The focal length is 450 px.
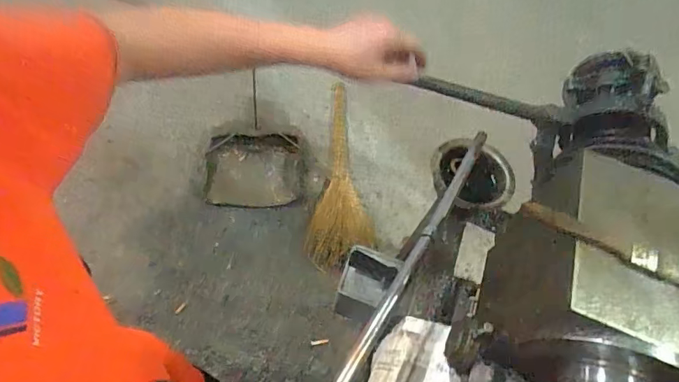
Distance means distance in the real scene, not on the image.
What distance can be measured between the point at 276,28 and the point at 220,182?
1.11m

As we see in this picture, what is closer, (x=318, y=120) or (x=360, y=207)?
(x=360, y=207)

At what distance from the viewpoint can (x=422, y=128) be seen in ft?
5.64

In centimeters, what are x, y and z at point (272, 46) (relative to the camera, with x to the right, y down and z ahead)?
(-7.0, -15.2, 47.1)

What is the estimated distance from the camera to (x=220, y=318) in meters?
1.31

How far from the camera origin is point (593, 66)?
1.989 ft

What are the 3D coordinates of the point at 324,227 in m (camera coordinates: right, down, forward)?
(-0.049, 0.121, 1.473)

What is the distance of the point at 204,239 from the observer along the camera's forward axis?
55.66 inches

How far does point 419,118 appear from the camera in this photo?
5.540 feet

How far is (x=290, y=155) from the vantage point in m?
1.58

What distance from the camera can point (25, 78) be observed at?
276 millimetres

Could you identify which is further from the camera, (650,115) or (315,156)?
(315,156)

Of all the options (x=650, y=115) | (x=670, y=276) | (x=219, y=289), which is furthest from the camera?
(x=219, y=289)

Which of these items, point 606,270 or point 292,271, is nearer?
point 606,270

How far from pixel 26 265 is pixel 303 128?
57.59 inches

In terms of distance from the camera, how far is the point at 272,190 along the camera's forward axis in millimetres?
1533

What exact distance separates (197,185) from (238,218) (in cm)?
17.7

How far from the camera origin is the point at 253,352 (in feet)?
4.21

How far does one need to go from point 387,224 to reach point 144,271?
0.80m

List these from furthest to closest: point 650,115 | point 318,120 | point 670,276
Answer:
1. point 318,120
2. point 650,115
3. point 670,276

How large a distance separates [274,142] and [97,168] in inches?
22.23

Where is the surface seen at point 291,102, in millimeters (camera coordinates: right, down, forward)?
(-194, -358, 1808)

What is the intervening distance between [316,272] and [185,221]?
1.469ft
